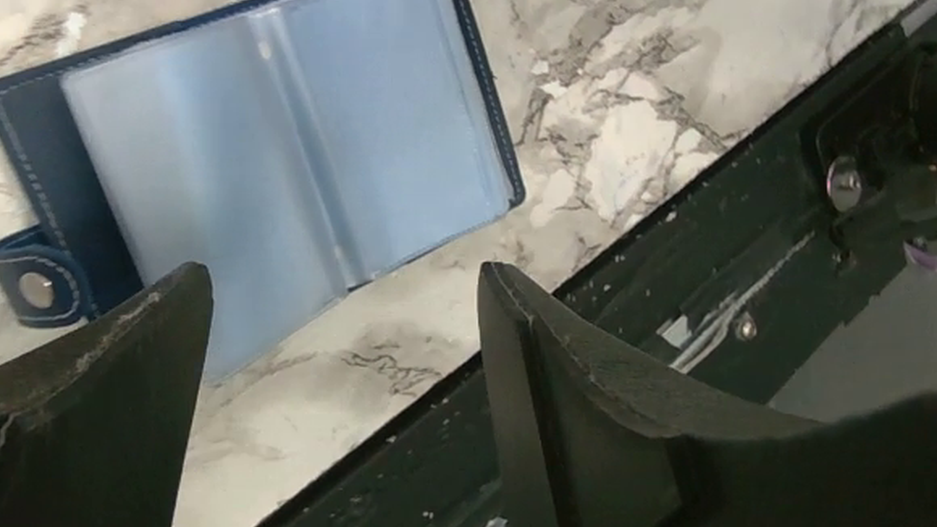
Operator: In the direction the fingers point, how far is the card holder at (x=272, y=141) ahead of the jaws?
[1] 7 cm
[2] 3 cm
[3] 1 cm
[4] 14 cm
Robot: [1]
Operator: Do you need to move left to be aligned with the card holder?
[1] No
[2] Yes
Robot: [2]
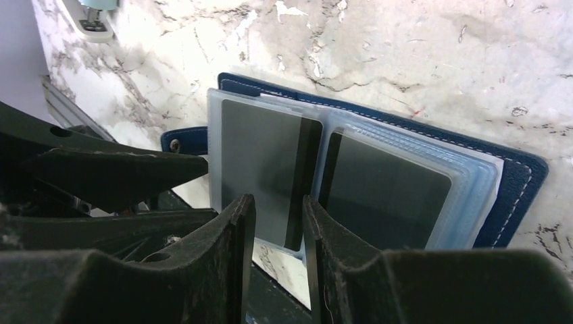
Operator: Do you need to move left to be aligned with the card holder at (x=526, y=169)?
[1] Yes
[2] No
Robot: [2]
